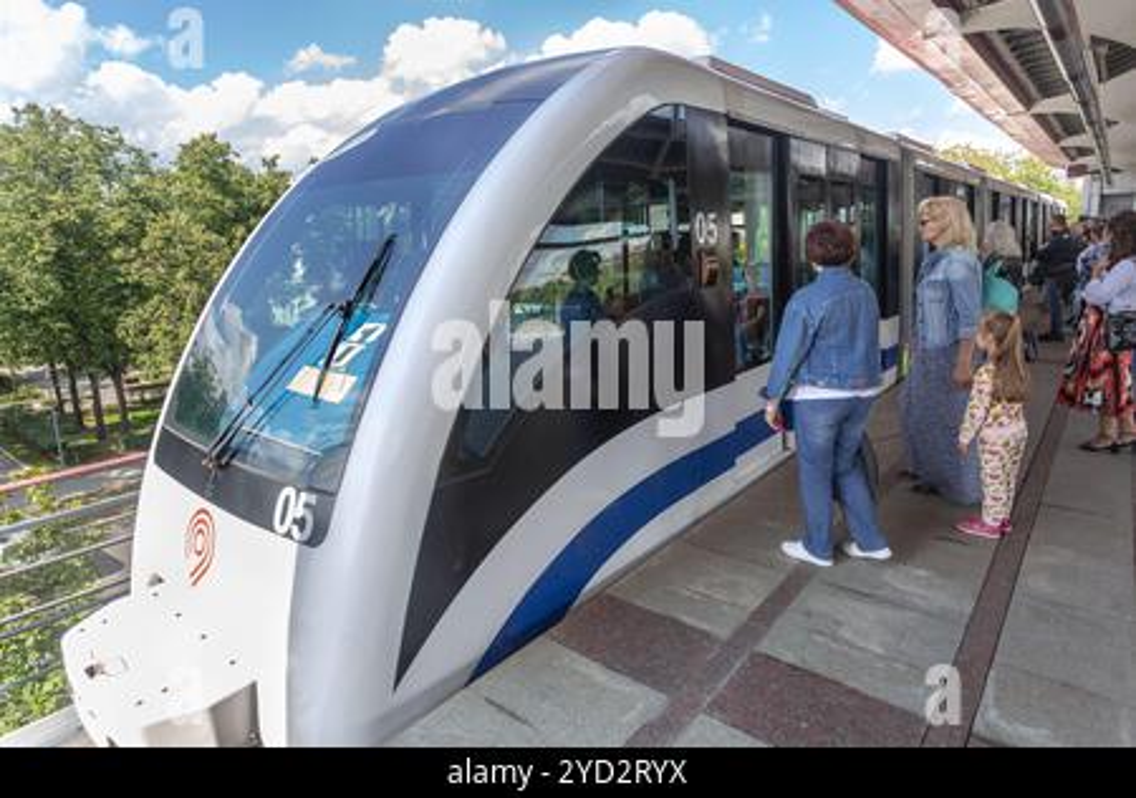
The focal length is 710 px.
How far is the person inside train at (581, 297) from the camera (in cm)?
284.2
